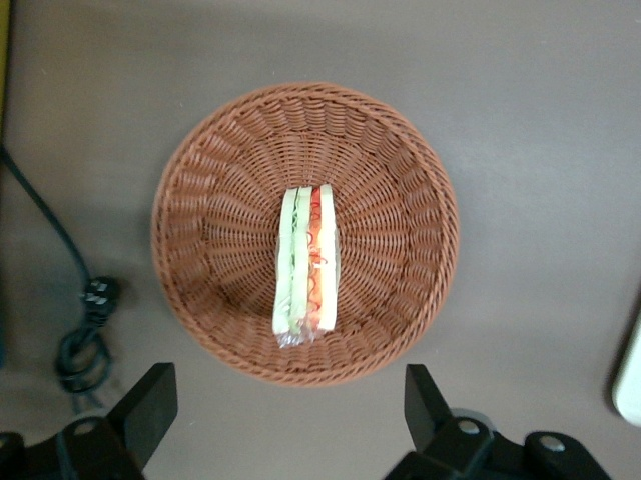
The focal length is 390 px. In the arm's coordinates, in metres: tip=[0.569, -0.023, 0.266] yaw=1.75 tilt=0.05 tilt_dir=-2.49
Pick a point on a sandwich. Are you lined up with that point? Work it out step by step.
Sandwich: pixel (307, 262)
Going straight down, the gripper lands at: (311, 286)
Gap right in the picture ~ -0.004 m
Gap up in the picture ~ 0.018 m
Picture right, in the arm's axes = (cos(yaw), sin(yaw)) = (cos(1.75), sin(1.75)) = (-0.178, 0.984)
Picture up, in the arm's axes = (-sin(yaw), cos(yaw)) = (-0.984, -0.178)
Move = gap right * picture right + gap up * picture up = -0.004 * (-0.178, 0.984) + 0.018 * (-0.984, -0.178) = (-0.017, -0.007) m
New position = tip + move = (0.569, -0.023) + (-0.017, -0.007) = (0.552, -0.030) m
Length of the move = sqrt((-0.017)**2 + (-0.007)**2) = 0.018 m
Lined up (within 0.02 m)? 0.018 < 0.02, so yes
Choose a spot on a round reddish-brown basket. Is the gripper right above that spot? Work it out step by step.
Round reddish-brown basket: pixel (390, 229)
Going straight down, the gripper lands at: (311, 286)
Gap right in the picture ~ 0.078 m
Gap up in the picture ~ 0.039 m
Picture right, in the arm's axes = (cos(yaw), sin(yaw)) = (cos(1.75), sin(1.75)) = (-0.178, 0.984)
Picture up, in the arm's axes = (-sin(yaw), cos(yaw)) = (-0.984, -0.178)
Move = gap right * picture right + gap up * picture up = 0.078 * (-0.178, 0.984) + 0.039 * (-0.984, -0.178) = (-0.052, 0.070) m
New position = tip + move = (0.569, -0.023) + (-0.052, 0.070) = (0.517, 0.047) m
Length of the move = sqrt((-0.052)**2 + 0.070**2) = 0.087 m
Lined up (within 0.02 m)? 0.087 >= 0.02, so no
